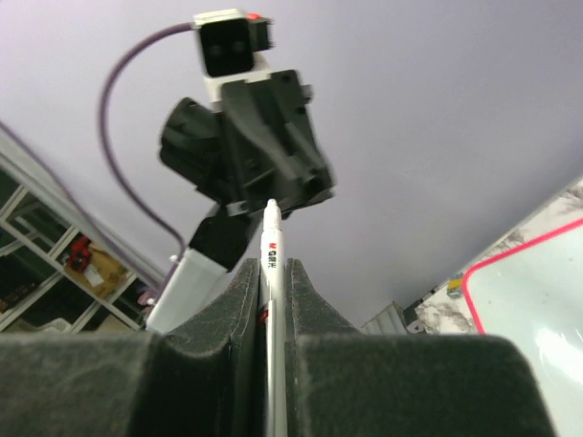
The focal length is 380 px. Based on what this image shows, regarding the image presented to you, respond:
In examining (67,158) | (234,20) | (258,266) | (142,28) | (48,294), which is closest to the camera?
(258,266)

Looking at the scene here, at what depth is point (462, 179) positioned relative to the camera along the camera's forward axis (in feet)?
2.325

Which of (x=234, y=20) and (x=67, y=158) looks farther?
(x=67, y=158)

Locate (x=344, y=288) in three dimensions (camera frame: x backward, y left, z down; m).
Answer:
(-0.793, -0.111, 0.147)

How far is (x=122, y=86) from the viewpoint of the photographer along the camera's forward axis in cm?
65.1

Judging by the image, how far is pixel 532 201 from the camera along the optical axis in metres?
0.719

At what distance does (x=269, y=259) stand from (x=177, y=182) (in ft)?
1.991

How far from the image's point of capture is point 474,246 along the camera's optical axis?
0.753 m

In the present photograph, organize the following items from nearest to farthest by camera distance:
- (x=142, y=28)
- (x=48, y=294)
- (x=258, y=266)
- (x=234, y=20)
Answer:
(x=258, y=266) → (x=234, y=20) → (x=142, y=28) → (x=48, y=294)

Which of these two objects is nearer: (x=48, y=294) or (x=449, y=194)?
(x=449, y=194)

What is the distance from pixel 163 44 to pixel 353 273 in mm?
555

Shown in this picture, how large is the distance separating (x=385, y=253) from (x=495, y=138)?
297 millimetres

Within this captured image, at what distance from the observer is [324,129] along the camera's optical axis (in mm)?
684

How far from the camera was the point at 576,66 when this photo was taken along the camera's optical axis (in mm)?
642

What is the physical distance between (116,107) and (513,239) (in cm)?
75.0

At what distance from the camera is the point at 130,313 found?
2279 mm

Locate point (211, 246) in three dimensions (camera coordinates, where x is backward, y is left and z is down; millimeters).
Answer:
(-415, 89, 31)

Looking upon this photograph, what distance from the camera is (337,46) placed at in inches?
25.11

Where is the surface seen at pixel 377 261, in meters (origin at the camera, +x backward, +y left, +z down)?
(-0.770, -0.176, 0.088)

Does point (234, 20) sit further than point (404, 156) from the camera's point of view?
No

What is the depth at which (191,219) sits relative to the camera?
2.387 feet

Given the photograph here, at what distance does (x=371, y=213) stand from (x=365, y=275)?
0.448ft

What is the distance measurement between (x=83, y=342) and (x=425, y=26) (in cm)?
72.2
